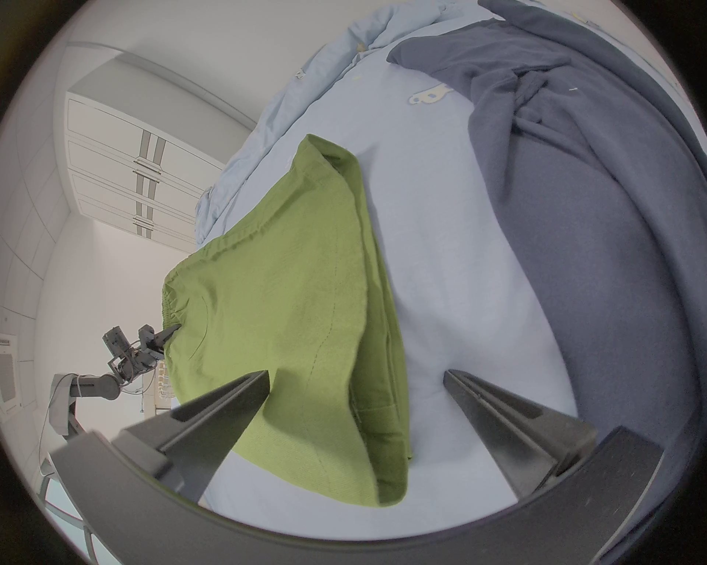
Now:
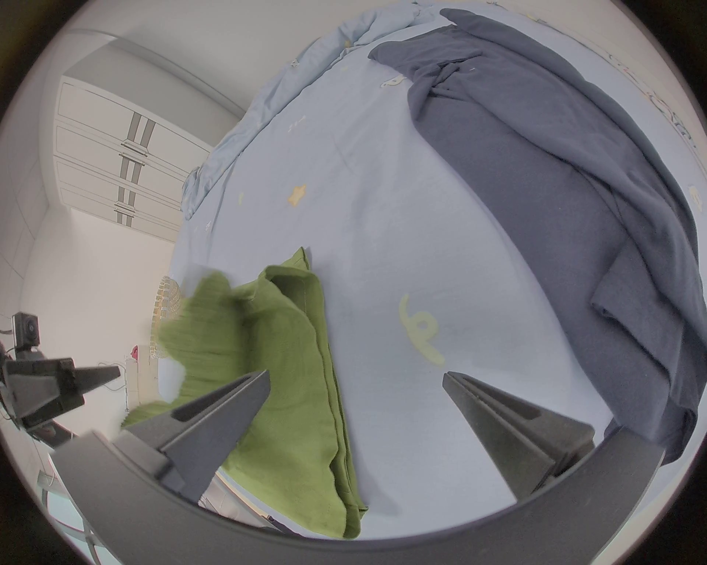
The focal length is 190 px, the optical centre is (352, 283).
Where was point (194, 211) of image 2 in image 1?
[205, 237]
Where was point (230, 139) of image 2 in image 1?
[235, 163]
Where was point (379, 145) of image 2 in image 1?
[411, 243]
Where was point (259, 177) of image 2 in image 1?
hidden
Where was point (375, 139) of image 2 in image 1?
[404, 224]
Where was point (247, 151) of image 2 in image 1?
[249, 181]
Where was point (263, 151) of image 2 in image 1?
[261, 189]
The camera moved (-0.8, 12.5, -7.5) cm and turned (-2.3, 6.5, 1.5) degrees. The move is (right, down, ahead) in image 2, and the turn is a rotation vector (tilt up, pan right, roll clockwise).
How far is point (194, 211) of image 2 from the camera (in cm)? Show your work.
In image 1: (205, 237)
Lens distortion: too large to triangulate
Depth ≈ 73.8 cm
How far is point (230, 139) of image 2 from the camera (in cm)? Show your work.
In image 1: (235, 163)
Lens distortion: too large to triangulate
Depth ≈ 53.8 cm
